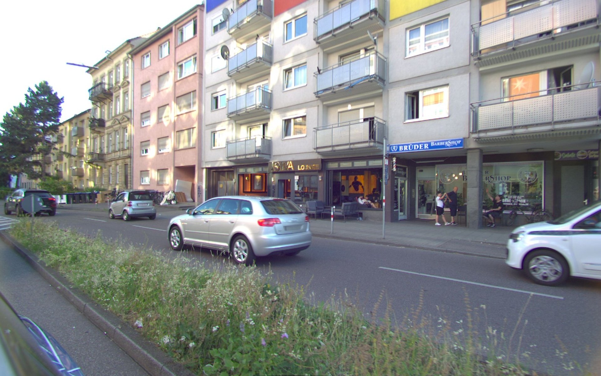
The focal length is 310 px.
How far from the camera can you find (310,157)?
682 inches

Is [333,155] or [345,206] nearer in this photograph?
[333,155]

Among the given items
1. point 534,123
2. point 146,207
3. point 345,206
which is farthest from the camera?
point 345,206

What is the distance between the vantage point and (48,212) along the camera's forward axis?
18.0 meters

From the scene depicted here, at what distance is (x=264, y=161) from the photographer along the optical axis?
19652mm

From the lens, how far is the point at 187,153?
999 inches

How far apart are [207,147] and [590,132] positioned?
2131 centimetres

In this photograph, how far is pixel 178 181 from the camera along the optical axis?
26.8 metres

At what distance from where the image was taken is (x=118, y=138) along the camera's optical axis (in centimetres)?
3489

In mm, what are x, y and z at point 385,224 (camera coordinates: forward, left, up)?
(13887, -3972, -1610)

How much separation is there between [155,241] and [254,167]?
1149 cm

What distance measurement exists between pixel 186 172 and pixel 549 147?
81.7 ft

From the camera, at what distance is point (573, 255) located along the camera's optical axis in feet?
16.4

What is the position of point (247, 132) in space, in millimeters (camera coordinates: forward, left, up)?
(21706, 3396, 3680)

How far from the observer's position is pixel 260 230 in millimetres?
6049

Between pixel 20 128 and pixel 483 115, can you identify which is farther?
pixel 20 128

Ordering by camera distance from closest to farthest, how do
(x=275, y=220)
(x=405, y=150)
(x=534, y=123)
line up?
(x=275, y=220) < (x=534, y=123) < (x=405, y=150)

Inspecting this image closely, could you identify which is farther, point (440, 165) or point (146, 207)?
point (146, 207)

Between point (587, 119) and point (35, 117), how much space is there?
53130 mm

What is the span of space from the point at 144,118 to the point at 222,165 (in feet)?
47.2

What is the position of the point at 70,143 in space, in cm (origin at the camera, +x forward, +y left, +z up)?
(4884, 3526, 652)

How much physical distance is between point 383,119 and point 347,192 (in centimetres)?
539

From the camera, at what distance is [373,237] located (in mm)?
10355
